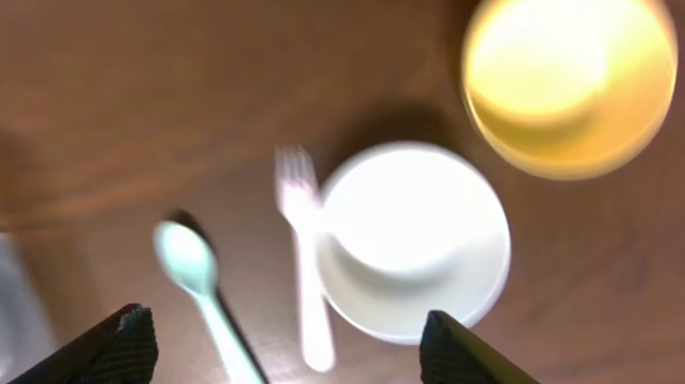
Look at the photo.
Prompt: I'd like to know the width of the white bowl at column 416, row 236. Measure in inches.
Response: approx. 4.8 in

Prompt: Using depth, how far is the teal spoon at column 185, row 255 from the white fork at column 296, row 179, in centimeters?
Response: approx. 9.7 cm

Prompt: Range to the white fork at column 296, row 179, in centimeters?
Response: approx. 32.0 cm

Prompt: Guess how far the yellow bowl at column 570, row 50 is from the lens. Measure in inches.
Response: approx. 11.9 in

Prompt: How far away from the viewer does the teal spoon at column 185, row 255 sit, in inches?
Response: approx. 12.8 in

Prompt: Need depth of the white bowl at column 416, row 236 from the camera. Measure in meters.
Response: approx. 0.318 m

